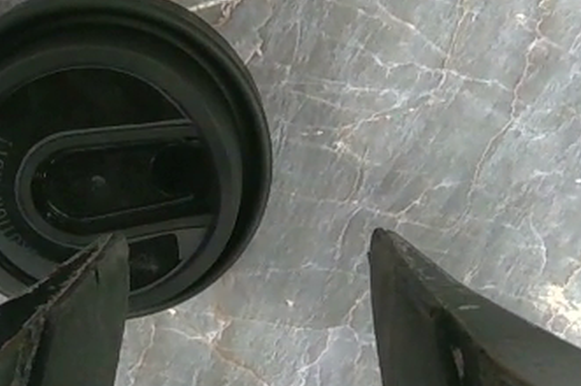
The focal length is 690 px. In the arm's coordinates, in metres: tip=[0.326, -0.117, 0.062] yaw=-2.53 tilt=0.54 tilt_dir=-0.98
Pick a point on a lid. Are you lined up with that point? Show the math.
Lid: pixel (97, 148)
Spot straight below the gripper: (248, 196)
Error right in the picture ≈ -0.036 m
Error up in the picture ≈ 0.015 m
Picture right, in the arm's axes = (cos(yaw), sin(yaw)) = (cos(-2.53), sin(-2.53)) = (-0.819, -0.574)
Picture up, in the arm's axes = (-sin(yaw), cos(yaw)) = (0.574, -0.819)
Move = error right × picture right + error up × picture up = -0.036 × (-0.819, -0.574) + 0.015 × (0.574, -0.819) = (0.038, 0.008) m
Target = tip + move = (0.326, -0.117) + (0.038, 0.008) = (0.364, -0.109) m
Distance to move = √(0.038² + 0.008²) = 0.039 m
Lined up (within 0.02 m)? 0.039 ≥ 0.02, so no
